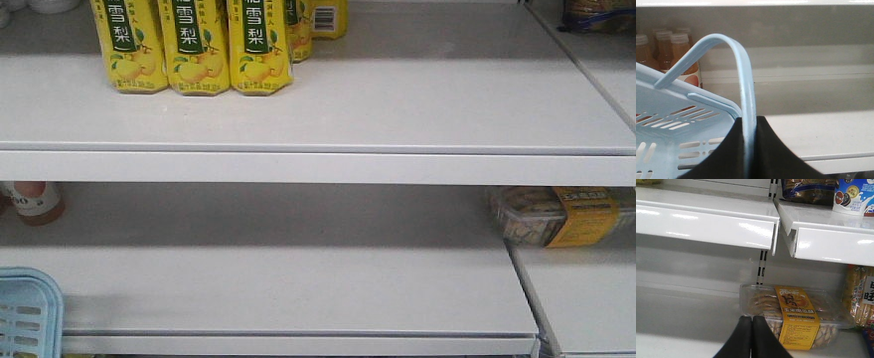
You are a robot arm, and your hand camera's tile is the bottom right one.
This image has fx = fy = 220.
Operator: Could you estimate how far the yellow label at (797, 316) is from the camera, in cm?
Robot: about 43.3 cm
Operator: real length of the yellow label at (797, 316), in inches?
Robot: about 6.0 in
